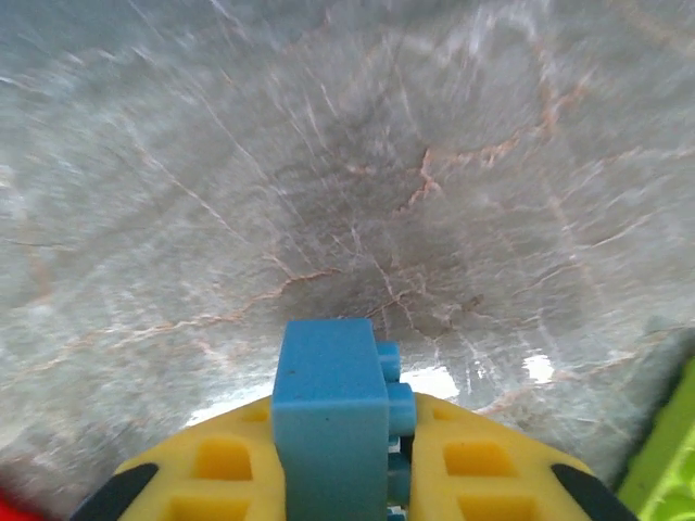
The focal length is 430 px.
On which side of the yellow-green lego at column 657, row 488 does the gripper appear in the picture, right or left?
left
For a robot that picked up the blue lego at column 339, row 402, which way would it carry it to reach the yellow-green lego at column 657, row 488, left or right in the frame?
right
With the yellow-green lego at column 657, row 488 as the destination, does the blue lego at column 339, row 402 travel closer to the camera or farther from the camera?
farther
